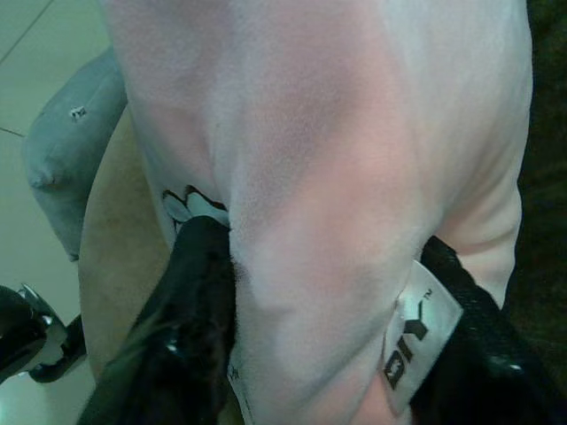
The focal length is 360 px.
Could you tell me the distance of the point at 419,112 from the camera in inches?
2.58

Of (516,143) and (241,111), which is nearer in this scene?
(241,111)

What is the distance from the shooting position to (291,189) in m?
0.065

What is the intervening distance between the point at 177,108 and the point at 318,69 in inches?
1.28

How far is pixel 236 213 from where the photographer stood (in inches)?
2.74

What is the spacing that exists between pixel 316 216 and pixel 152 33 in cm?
4.9

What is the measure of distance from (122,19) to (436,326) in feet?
0.276

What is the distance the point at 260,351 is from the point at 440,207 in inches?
1.84

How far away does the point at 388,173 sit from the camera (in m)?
0.063

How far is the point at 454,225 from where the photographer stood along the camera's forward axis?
10.6 centimetres

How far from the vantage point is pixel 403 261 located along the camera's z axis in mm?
66

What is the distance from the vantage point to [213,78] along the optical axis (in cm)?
6.9

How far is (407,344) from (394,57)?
0.053 m

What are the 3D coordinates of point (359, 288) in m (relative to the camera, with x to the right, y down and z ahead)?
(0.014, 0.014, 0.065)

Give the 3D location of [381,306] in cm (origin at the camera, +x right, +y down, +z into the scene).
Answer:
(1.9, 1.8, 6.6)

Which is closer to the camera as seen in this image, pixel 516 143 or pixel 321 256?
pixel 321 256

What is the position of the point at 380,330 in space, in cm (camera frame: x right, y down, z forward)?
(1.9, 2.3, 6.8)

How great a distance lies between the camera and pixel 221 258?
0.228 ft

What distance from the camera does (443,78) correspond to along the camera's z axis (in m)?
0.069

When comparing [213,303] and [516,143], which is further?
[516,143]

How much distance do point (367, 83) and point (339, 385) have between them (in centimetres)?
5.6
